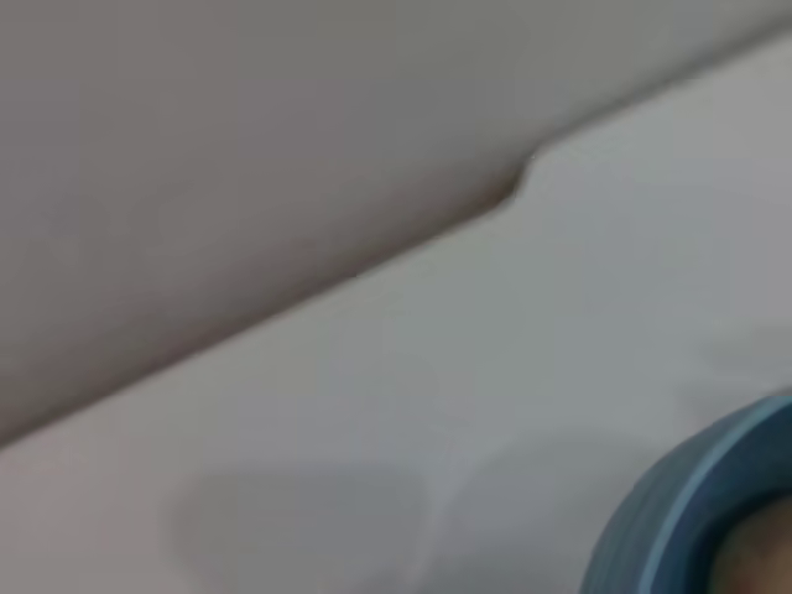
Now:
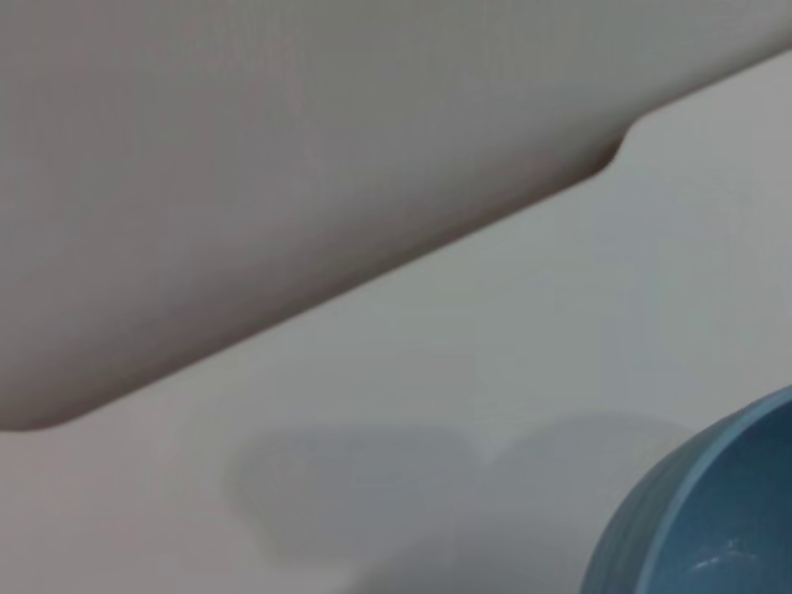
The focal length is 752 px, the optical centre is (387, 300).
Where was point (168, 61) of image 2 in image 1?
[39, 73]
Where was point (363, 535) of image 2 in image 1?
[255, 561]
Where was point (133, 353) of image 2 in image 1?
[19, 377]
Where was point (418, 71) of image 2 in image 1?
[312, 87]
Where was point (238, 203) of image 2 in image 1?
[126, 220]
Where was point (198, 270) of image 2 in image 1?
[87, 289]
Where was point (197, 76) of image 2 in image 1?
[71, 89]
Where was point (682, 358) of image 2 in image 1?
[578, 372]
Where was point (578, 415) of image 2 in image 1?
[477, 431]
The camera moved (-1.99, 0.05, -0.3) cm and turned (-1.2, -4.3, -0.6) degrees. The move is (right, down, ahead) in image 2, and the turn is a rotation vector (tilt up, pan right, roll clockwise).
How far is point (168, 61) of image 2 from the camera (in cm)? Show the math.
Match in image 1: (39, 73)
Lens distortion: small
Corrected for the turn = (39, 73) rotated by (1.2, 4.3, 0.6) degrees = (106, 60)
Shift in x = 106 − 168 = -62 px
Pixels from centre = 106 − 387 = -281 px
Depth = (focal length × move right − pixels from centre × move ahead) / shift = (752 × (-1.99) − (-281) × (-0.3)) / (-62) = (-1496.48 − 84.3) / (-62) = -1580.78 / (-62) = 25.5 cm
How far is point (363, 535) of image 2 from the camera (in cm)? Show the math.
Match in image 1: (255, 561)
Lens distortion: small
Corrected for the turn = (255, 561) rotated by (1.2, 4.3, 0.6) degrees = (311, 540)
Shift in x = 311 − 363 = -52 px
Pixels from centre = 311 − 387 = -76 px
Depth = (focal length × move right − pixels from centre × move ahead) / shift = (752 × (-1.99) − (-76) × (-0.3)) / (-52) = (-1496.48 − 22.8) / (-52) = -1519.28 / (-52) = 29.2 cm
